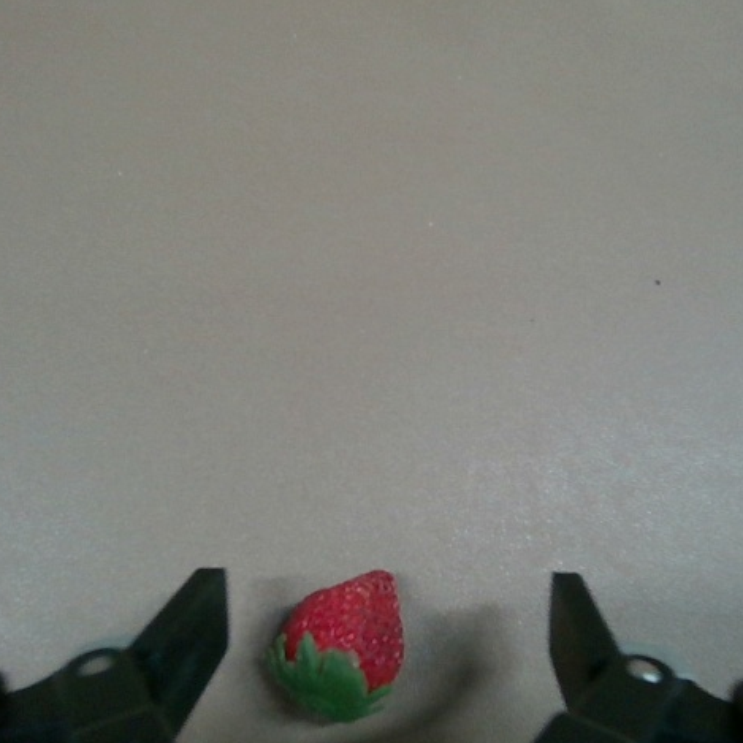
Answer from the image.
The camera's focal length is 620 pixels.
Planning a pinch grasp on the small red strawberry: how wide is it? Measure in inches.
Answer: 1.1
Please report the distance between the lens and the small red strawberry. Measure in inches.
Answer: 5.2
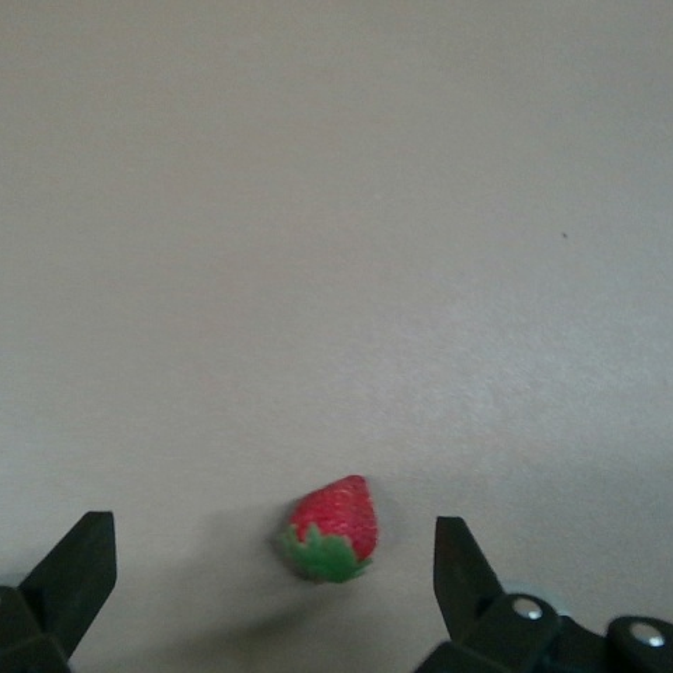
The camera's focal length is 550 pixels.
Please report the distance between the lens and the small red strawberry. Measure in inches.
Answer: 6.6
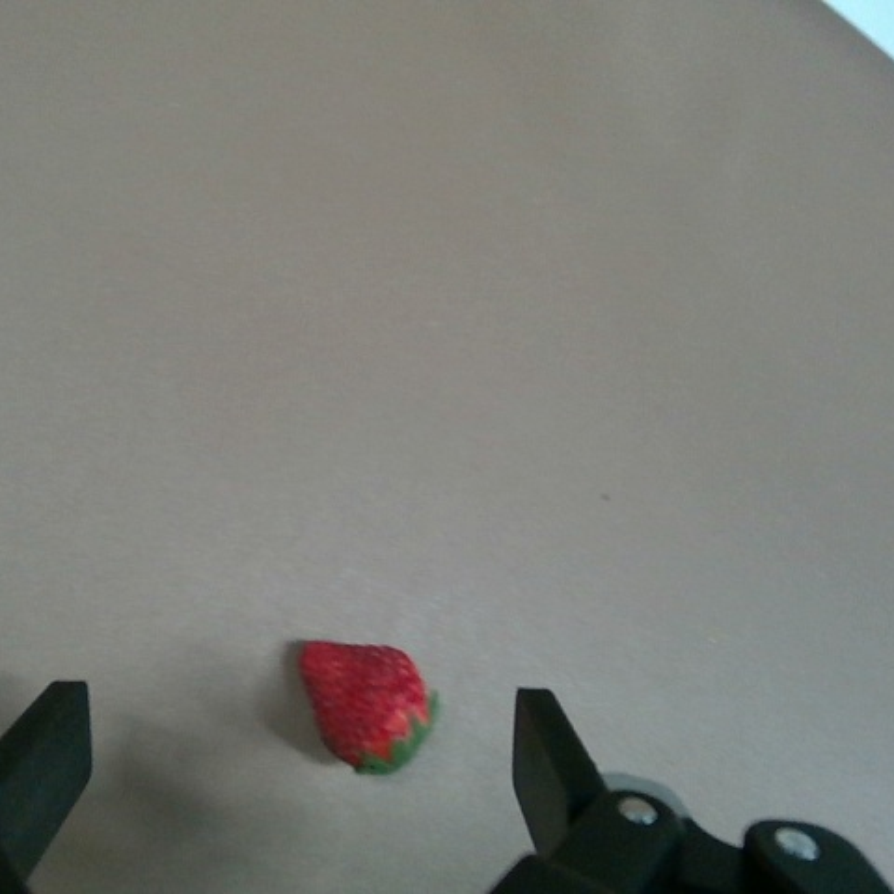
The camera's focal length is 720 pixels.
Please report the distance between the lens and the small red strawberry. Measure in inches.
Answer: 6.9
